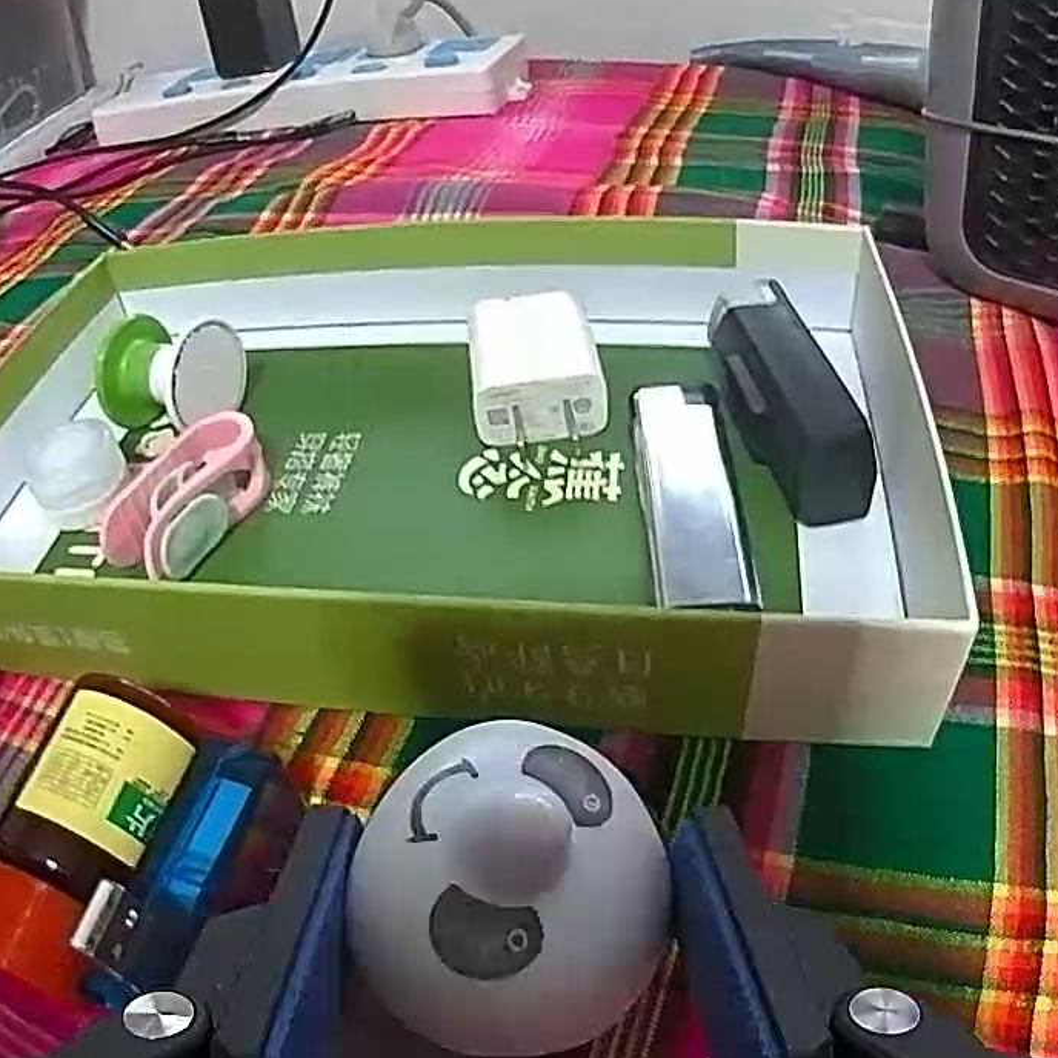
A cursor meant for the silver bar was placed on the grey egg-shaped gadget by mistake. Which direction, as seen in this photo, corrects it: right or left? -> Right
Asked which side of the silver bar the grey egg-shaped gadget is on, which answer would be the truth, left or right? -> Left
